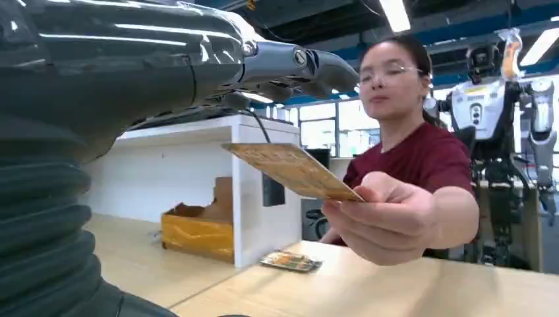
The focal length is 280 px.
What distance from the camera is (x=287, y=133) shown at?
552mm
